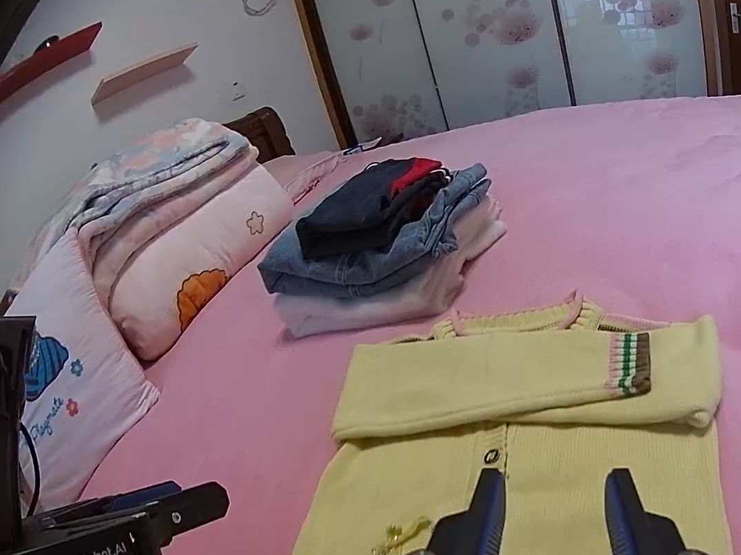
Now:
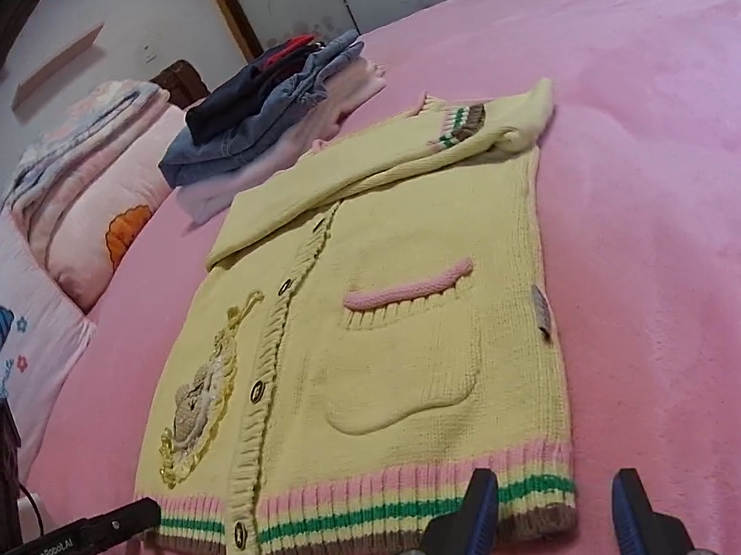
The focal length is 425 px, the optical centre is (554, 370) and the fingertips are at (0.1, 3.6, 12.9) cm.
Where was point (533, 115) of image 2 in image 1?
[712, 385]
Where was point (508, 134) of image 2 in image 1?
[697, 414]
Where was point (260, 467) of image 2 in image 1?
out of view
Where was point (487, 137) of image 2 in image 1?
[676, 410]
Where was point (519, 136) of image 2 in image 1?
[705, 417]
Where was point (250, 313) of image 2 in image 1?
[417, 538]
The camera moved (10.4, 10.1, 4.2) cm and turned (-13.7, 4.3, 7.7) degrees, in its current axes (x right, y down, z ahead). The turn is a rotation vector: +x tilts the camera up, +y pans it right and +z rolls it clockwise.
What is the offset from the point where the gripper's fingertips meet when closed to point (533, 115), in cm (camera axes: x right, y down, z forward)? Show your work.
Same point in image 1: (712, 385)
Lens distortion: too large to triangulate
Depth ~ 26.5 cm
Right of the camera ~ -1.5 cm
Down from the camera ~ -18.3 cm
Offset = (right, down, depth) - fingertips = (-1.5, -18.3, 26.5) - (0.1, 3.6, 12.9) = (-1.6, -21.9, 13.6) cm
Is that point where the fingertips would close? no
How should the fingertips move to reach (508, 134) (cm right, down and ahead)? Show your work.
Same point in image 1: (697, 414)
Lens distortion: too large to triangulate
Depth ~ 24.7 cm
Right of the camera ~ -3.0 cm
Down from the camera ~ -15.5 cm
Offset = (right, down, depth) - fingertips = (-3.0, -15.5, 24.7) - (0.1, 3.6, 12.9) = (-3.1, -19.1, 11.8) cm
Is that point where the fingertips would close? no
